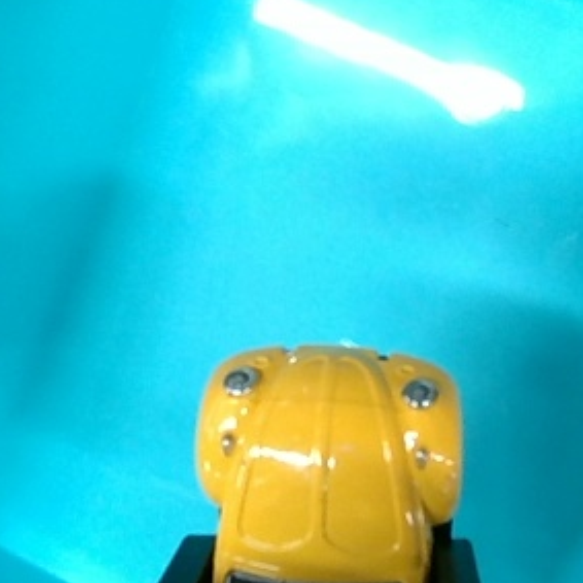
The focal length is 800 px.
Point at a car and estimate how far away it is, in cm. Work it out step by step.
Position in the image: (330, 443)
Edge pixels: (215, 570), (427, 570)
Size in pixels = 427 - 215 = 212 px
Real size ≈ 3.5 cm
Distance = focal length * real size / size in pixels = 800 * 3.5 / 212 = 13.2 cm
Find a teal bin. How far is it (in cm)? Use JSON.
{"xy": [513, 95], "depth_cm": 26.6}
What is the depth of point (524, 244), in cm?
27.7
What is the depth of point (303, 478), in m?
0.130
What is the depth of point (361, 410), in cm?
13.5
